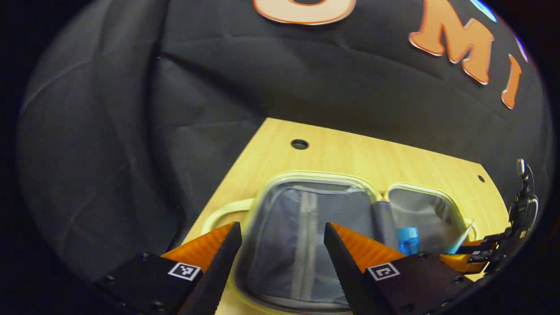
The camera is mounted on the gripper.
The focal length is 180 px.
What's the z-distance of the spot at [303, 142] from the camera? (Unit: mm) Answer in a sentence.

The spot at [303, 142] is at a depth of 609 mm.

Depth estimate for the spot at [200, 264], please. (Unit: mm) Answer in a sentence.

In this image, the depth of the spot at [200, 264] is roughly 76 mm.

how far the spot at [171, 92] from the spot at [226, 154]
(Unit: mm) Answer in a sentence.

The distance separating the spot at [171, 92] and the spot at [226, 154] is roughly 385 mm.

Could you tell me how far apart the spot at [311, 95] and the spot at [271, 237] really are? (Unit: mm) Answer in a sentence.

The spot at [311, 95] and the spot at [271, 237] sit about 482 mm from each other.

